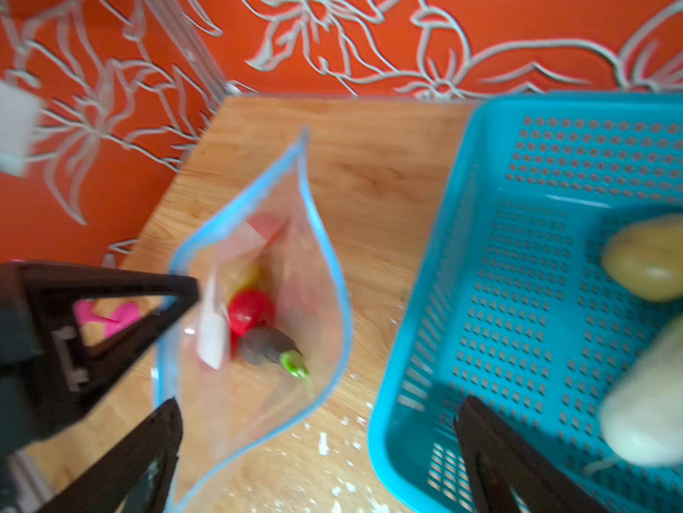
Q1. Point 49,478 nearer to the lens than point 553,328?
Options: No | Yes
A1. No

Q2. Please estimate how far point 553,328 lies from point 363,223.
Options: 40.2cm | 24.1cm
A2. 24.1cm

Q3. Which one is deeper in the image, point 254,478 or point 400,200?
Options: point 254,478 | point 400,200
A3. point 400,200

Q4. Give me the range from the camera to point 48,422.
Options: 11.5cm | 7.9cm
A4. 11.5cm

